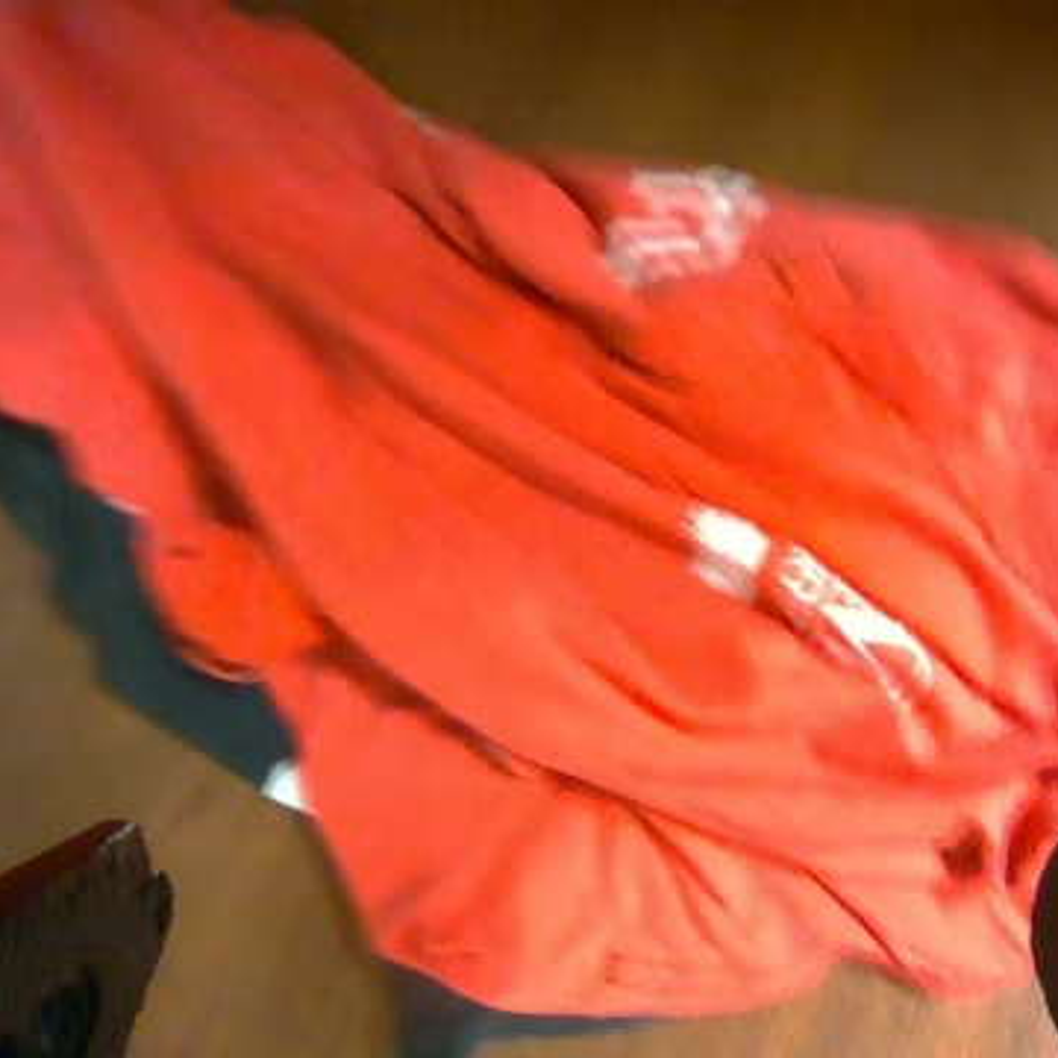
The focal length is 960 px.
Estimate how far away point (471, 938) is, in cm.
25.4
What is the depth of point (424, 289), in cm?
30.5
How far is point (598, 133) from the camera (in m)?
0.342
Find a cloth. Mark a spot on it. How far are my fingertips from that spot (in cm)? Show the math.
Where the fingertips would meet: pixel (595, 876), depth ≈ 9.5 cm
Cloth: pixel (739, 553), depth ≈ 26.8 cm
Forward = object depth - fingertip depth = 26.8 - 9.5 = 17.3 cm
Right of the fingertips ≈ 4.0 cm
Down from the fingertips ≈ -2.7 cm
Distance = √(forward² + right² + down²) = √(17.3² + 4.0² + (-2.7)²) = 18.0 cm
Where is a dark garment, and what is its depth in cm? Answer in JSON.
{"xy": [216, 715], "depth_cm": 29.5}
